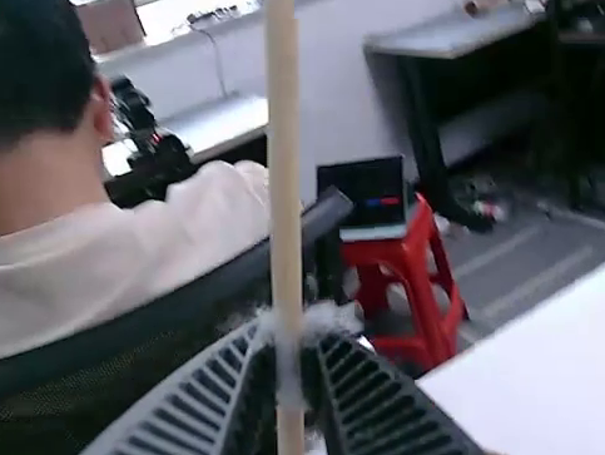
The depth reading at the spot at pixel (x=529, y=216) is 2.14 m.
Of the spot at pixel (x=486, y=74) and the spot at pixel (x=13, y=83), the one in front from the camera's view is the spot at pixel (x=13, y=83).
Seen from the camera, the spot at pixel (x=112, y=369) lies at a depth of 0.48 m.
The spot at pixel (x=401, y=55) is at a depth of 2.21 m.
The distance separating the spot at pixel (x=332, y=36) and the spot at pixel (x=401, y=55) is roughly 0.28 m.
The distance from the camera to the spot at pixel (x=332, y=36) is 2.21 m.
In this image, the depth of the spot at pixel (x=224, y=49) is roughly 2.10 m.
